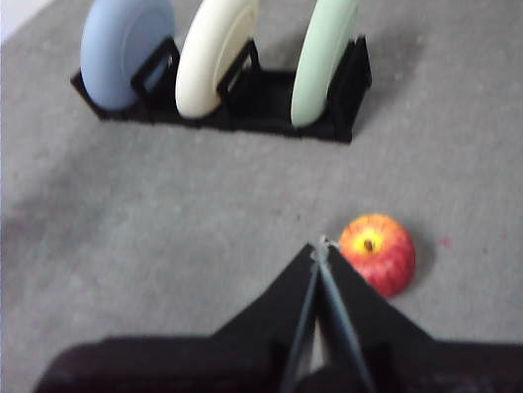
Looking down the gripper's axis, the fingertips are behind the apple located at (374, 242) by 0.225 m.
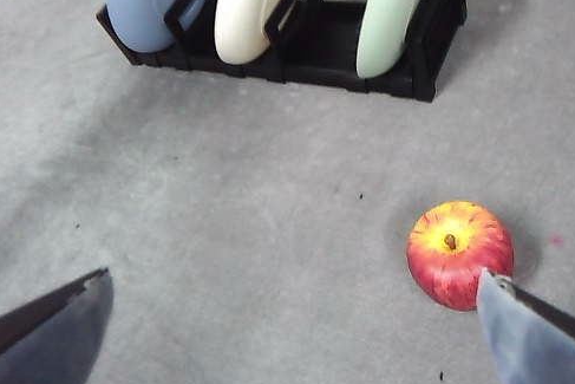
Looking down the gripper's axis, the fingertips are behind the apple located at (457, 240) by 0.206 m.
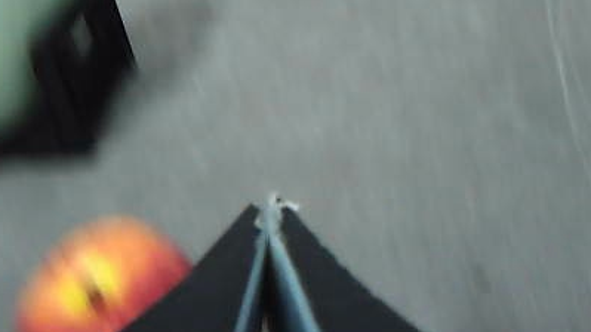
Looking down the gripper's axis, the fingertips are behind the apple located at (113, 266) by 0.098 m.
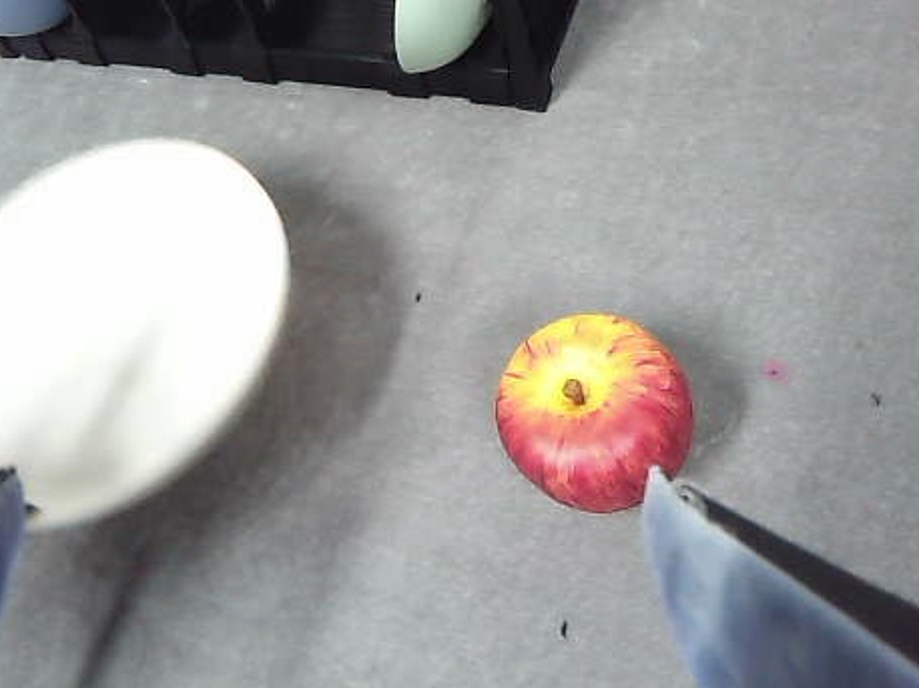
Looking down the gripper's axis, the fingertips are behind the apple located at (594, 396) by 0.178 m.
